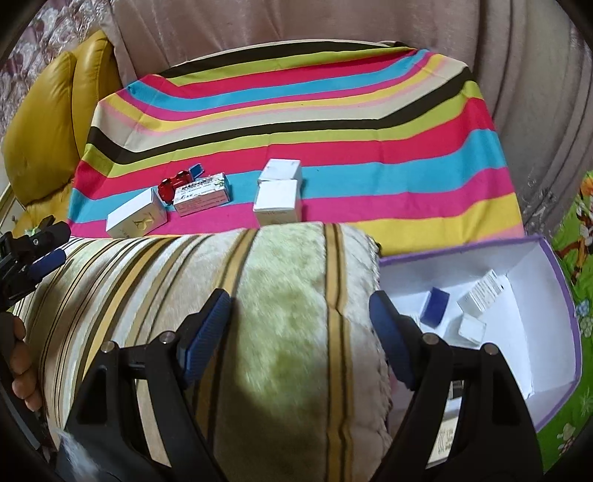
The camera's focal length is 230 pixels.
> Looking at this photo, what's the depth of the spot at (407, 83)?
Around 39.1 cm.
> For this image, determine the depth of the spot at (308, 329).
I'd say 11.2 cm.
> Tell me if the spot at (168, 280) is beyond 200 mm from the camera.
No.
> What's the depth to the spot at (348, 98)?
Around 45.1 cm.
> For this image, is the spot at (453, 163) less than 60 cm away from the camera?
Yes.
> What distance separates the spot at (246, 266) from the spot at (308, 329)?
I get 5.6 cm.
